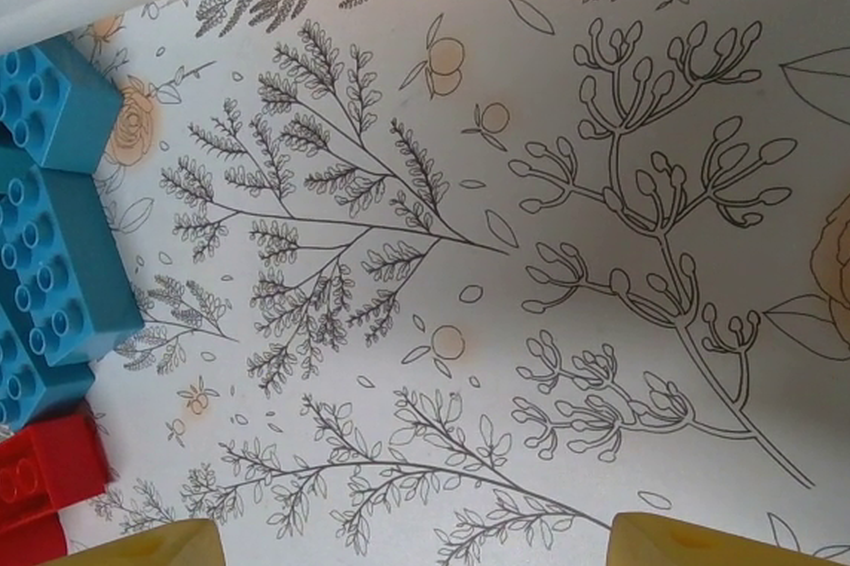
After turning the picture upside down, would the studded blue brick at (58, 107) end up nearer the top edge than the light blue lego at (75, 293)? No
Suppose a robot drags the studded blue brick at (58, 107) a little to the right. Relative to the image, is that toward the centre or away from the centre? Toward the centre
